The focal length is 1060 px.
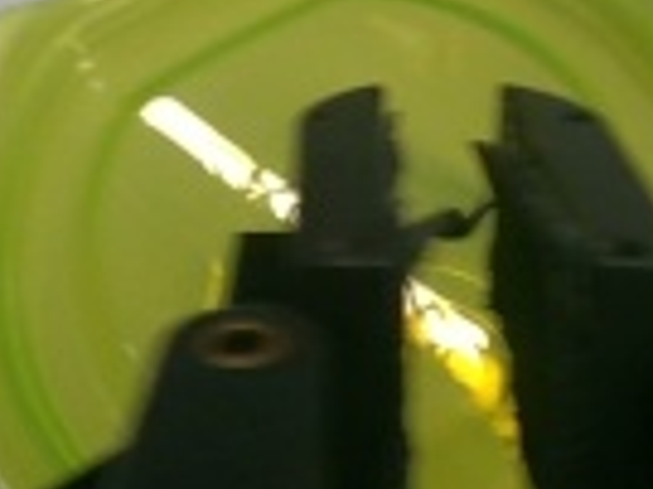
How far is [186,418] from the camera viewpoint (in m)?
0.066

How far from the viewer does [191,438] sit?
0.064m

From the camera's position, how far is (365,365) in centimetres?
7.9

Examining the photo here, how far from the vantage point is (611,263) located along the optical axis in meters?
0.076

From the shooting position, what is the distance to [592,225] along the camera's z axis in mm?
81

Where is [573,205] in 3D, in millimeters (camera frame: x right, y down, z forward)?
(20, -3, 84)

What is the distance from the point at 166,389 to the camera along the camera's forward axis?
69 mm

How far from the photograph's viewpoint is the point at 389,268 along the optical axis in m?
0.079

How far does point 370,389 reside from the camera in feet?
0.260

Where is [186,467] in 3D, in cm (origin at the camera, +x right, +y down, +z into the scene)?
(-0.8, 1.2, 6.2)

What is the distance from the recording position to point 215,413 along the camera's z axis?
2.61 inches
